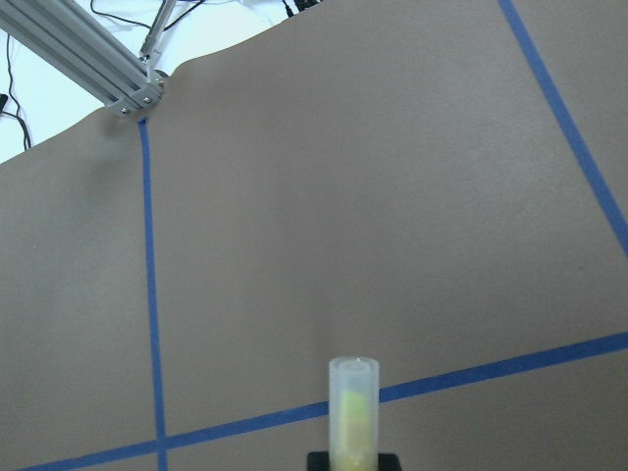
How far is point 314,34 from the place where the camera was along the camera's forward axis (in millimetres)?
502

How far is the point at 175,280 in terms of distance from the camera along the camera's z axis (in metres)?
0.457

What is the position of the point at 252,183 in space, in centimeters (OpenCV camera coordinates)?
(-6.3, -5.1, 46.2)

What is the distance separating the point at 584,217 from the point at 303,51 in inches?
12.93

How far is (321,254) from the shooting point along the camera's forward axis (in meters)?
0.404

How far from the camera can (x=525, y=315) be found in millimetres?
324

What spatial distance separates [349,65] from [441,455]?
36.6 centimetres

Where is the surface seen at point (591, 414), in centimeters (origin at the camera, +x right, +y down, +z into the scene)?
(17.8, 11.6, 28.9)

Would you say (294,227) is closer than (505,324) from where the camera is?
No

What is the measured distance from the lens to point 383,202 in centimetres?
39.8

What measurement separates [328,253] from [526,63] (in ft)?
0.783

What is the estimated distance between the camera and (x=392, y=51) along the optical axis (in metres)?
0.452

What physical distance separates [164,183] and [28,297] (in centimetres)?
21.4

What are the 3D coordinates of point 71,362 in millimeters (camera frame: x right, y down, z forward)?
(-254, 135, 472)

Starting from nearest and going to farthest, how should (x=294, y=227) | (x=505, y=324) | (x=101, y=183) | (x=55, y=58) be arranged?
(x=505, y=324) → (x=294, y=227) → (x=55, y=58) → (x=101, y=183)

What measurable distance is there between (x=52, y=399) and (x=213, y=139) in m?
0.320

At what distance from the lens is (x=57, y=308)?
507 mm

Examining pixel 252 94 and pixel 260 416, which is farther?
pixel 252 94

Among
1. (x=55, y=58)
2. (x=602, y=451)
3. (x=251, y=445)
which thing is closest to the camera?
(x=602, y=451)

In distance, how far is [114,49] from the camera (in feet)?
1.540

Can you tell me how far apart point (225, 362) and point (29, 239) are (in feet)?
1.121

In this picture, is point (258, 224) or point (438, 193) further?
point (258, 224)

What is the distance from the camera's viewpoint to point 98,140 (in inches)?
22.97
